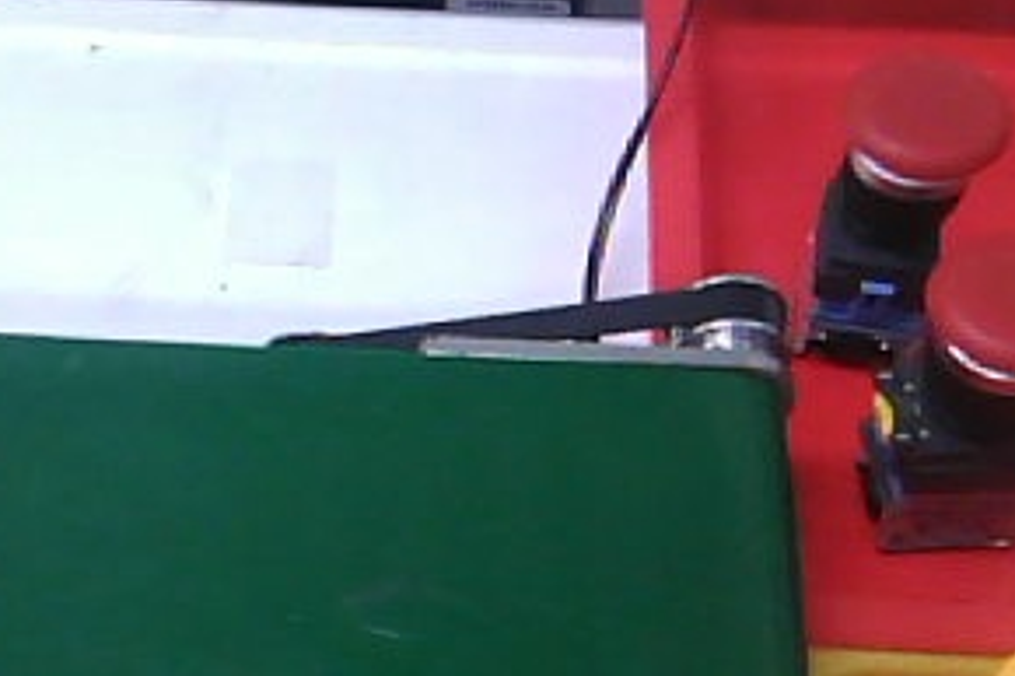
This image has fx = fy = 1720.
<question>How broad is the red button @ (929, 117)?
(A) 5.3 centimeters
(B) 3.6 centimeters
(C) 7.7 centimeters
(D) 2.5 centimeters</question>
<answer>B</answer>
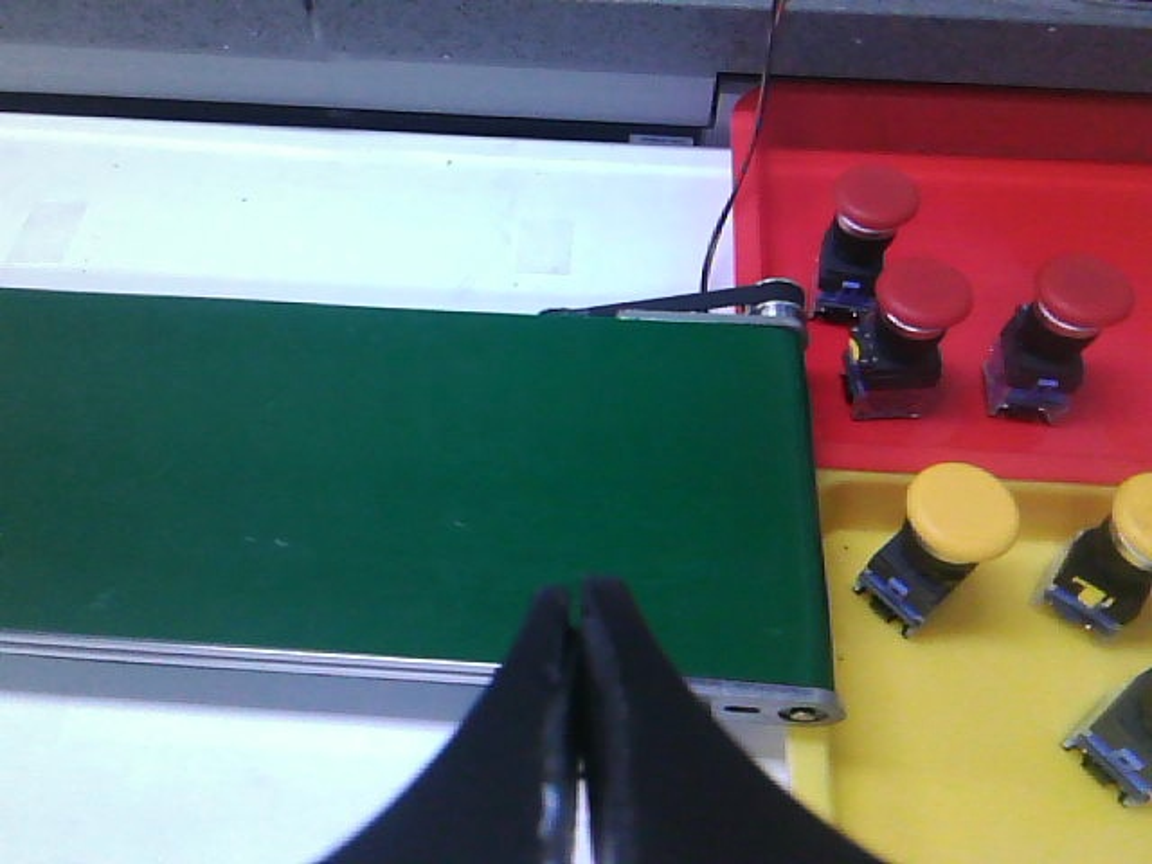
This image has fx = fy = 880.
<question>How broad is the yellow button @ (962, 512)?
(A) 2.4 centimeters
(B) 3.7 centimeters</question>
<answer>B</answer>
